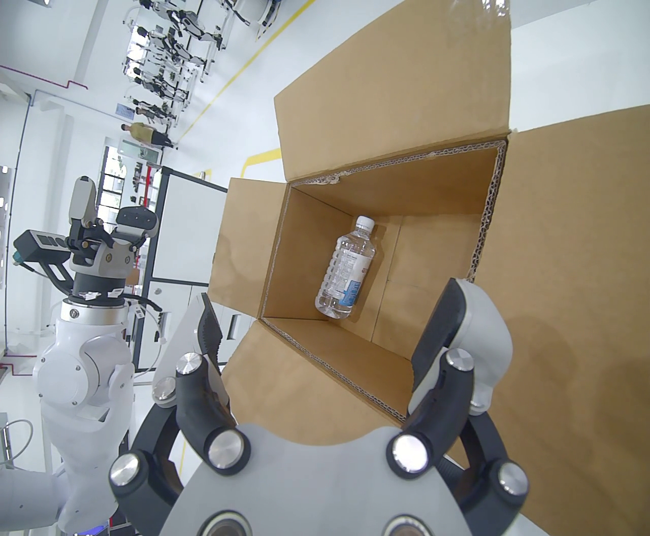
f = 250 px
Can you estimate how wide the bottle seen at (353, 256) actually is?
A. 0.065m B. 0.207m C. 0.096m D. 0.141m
A. 0.065m

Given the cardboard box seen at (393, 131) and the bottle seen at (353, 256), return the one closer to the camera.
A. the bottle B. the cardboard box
B. the cardboard box

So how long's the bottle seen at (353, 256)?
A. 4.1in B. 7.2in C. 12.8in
B. 7.2in

